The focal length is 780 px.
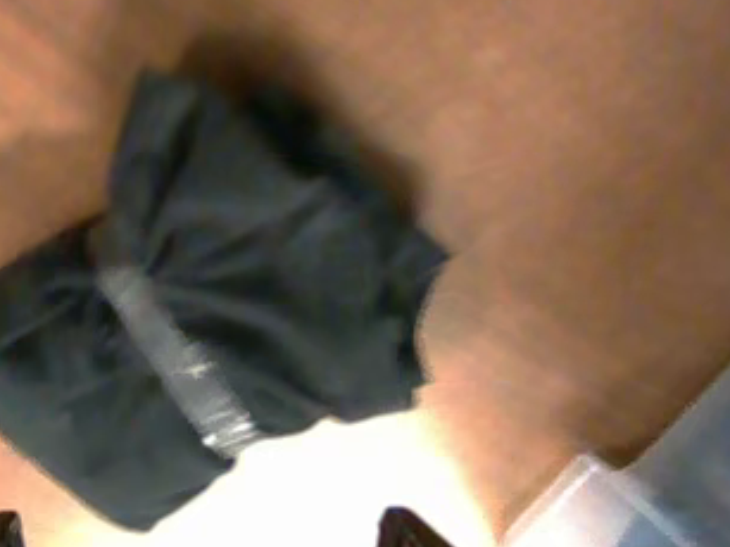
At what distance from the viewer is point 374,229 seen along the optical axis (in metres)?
0.260

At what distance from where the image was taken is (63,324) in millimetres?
239

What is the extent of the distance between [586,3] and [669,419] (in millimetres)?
192

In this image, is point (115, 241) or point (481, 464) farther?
point (481, 464)

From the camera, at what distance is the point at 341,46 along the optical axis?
26.3 centimetres

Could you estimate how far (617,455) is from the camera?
0.377 m

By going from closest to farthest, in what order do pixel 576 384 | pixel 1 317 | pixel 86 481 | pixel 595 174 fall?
1. pixel 1 317
2. pixel 86 481
3. pixel 595 174
4. pixel 576 384

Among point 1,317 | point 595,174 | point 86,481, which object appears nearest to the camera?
point 1,317

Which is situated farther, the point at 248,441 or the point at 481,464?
the point at 481,464

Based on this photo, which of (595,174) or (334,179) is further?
(595,174)

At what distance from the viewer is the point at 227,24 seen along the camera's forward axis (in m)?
0.248

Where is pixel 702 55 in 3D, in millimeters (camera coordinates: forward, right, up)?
(306, 118, 78)

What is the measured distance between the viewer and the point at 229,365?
0.253 meters

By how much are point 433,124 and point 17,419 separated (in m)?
0.177

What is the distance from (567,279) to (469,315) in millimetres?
41

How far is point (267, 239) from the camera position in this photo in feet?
0.786

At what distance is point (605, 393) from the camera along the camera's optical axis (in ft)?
1.180

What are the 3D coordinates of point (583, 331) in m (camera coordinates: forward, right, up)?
(0.342, 0.087, -0.024)

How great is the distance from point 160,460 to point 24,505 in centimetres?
7.9

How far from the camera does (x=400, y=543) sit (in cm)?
8.7

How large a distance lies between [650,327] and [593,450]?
6.3cm

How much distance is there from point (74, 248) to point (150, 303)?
36mm

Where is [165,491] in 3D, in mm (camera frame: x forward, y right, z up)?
(274, -73, -80)
